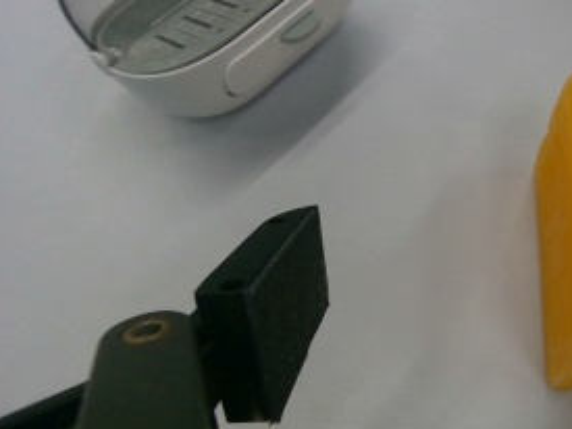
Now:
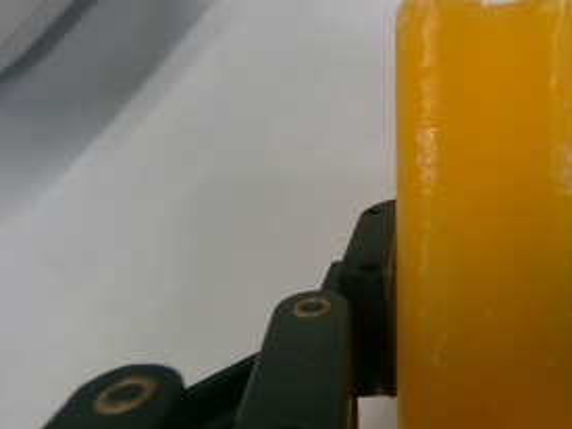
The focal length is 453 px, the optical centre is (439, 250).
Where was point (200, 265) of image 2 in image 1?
[354, 239]
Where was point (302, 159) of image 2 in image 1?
[430, 171]
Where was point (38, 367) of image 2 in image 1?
hidden
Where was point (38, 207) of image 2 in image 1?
[243, 195]
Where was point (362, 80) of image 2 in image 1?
[473, 122]
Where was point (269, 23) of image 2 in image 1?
[408, 85]
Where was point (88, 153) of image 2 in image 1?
[280, 162]
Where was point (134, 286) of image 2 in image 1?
hidden
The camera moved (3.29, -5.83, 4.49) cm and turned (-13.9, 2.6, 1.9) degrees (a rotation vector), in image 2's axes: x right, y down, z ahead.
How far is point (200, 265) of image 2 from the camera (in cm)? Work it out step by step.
Match in image 1: (354, 239)
Lens distortion: small
Without the rotation = (354, 239) rotated by (13.9, -2.6, -1.9) degrees = (327, 129)
Disparity in y = 129 − 265 = -136 px
Pixels from centre = 129 − 250 = -121 px
Depth = (focal length × move down − pixels from centre × move ahead) / disparity = (453 × (-5.83) − (-121) × 4.49) / (-136) = (-2640.99 − (-543.29)) / (-136) = -2097.7 / (-136) = 15.4 cm
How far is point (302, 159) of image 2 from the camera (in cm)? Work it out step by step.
Match in image 1: (430, 171)
Lens distortion: small
Without the rotation = (430, 171) rotated by (13.9, -2.6, -1.9) degrees = (403, 51)
Disparity in y = 51 − 159 = -108 px
Pixels from centre = 51 − 250 = -199 px
Depth = (focal length × move down − pixels from centre × move ahead) / disparity = (453 × (-5.83) − (-199) × 4.49) / (-108) = (-2640.99 − (-893.51)) / (-108) = -1747.48 / (-108) = 16.2 cm
